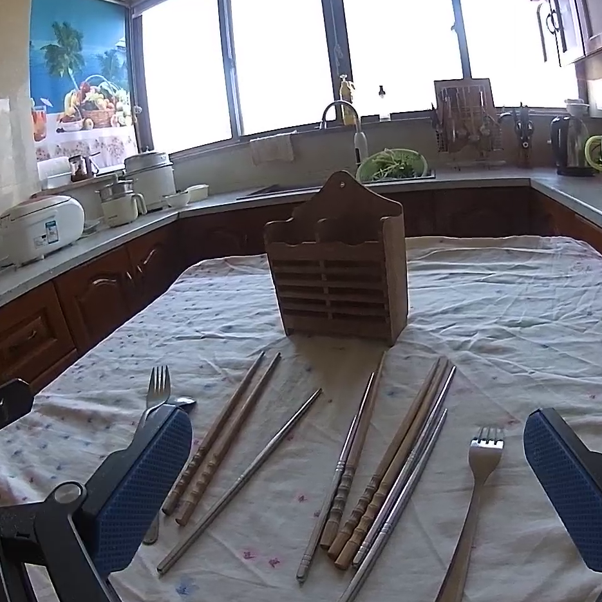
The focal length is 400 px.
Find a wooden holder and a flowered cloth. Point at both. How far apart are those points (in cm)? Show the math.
Wooden holder: pixel (339, 277), depth ≈ 42.0 cm
Flowered cloth: pixel (542, 341), depth ≈ 38.4 cm
Offset across the image ≈ 22.4 cm
Depth offset = 42.0 - 38.4 = 3.6 cm
Distance = √(offset across the image² + depth offset²) = √(22.4² + 3.6²) = 22.7 cm
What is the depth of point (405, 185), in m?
1.346
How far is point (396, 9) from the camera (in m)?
1.717
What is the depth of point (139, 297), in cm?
131.7
